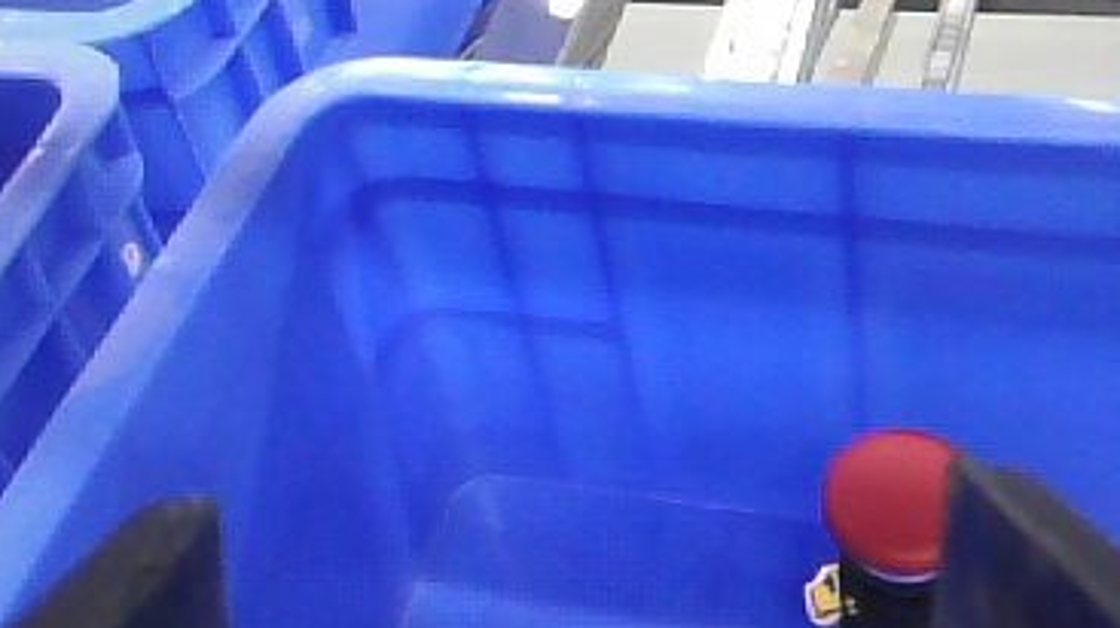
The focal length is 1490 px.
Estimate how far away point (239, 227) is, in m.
0.334
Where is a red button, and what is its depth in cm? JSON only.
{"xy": [886, 489], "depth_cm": 34.8}
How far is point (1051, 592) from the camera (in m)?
0.093
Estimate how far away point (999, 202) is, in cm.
32.6
